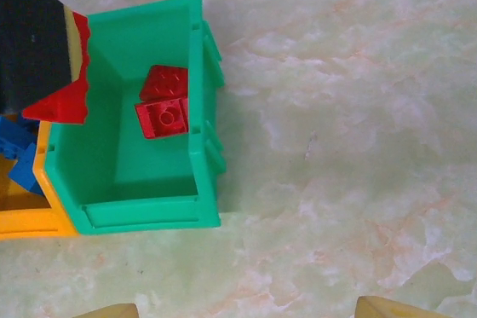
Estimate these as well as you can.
<question>In the picture, is moving to the small red studded plastic brick at 163,118 from the centre a move away from or towards the right edge?</question>
<answer>Away from.</answer>
<question>Would a small pan to the left move the green rectangular plastic bin at 121,181 closer to the edge of the picture?</question>
<answer>No.</answer>
<question>If the arm reached for the image centre instead of the green rectangular plastic bin at 121,181, which way would it need to shift to reach the green rectangular plastic bin at 121,181, left or right?</question>
<answer>Left.</answer>
<question>In a Ken Burns effect going from the small red studded plastic brick at 163,118 to the blue lego at 5,138, does the view drift right or left?</question>
<answer>Left.</answer>
